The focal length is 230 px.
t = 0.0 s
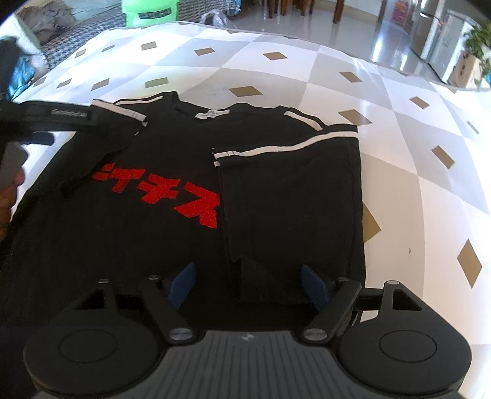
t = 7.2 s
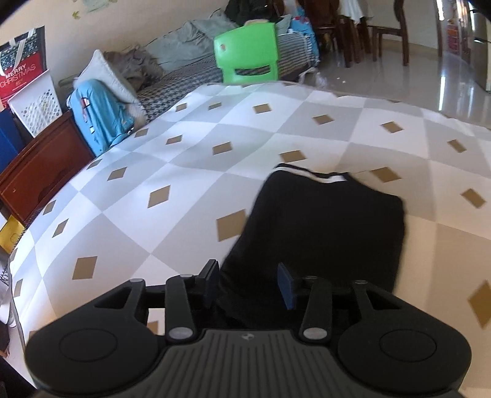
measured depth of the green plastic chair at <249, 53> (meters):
0.69
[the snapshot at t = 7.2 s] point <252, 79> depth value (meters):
0.76
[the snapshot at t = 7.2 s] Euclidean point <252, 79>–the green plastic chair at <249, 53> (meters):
0.10
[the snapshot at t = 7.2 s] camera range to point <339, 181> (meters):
0.26
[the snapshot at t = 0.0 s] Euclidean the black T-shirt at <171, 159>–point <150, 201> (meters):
0.05
